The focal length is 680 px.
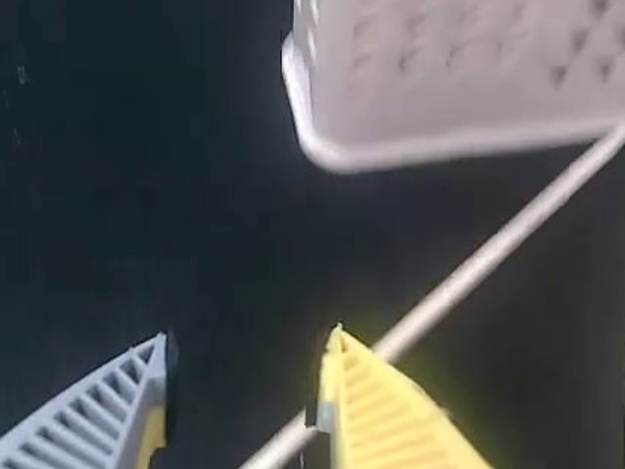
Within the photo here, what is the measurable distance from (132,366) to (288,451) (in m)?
0.101

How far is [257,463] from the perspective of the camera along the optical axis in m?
0.202

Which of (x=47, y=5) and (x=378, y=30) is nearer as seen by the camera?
(x=378, y=30)

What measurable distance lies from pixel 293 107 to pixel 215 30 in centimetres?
5.8

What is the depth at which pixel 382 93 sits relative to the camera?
0.784 ft

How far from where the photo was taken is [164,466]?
198 mm

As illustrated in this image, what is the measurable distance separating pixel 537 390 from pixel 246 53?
0.172 meters

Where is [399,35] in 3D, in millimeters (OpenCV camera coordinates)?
(27, -63, 218)

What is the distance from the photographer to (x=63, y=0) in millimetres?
301

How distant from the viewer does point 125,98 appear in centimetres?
27.3

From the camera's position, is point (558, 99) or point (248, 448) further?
point (558, 99)

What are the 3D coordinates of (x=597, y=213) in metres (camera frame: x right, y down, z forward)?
(0.100, -0.008, 0.254)

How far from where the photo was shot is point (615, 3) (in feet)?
0.721

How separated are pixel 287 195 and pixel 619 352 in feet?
0.389

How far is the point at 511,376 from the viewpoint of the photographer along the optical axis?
21.9 cm

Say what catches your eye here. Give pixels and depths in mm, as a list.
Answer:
- lone pale wooden chopstick (483,262): 237 mm

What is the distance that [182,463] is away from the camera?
0.652 feet
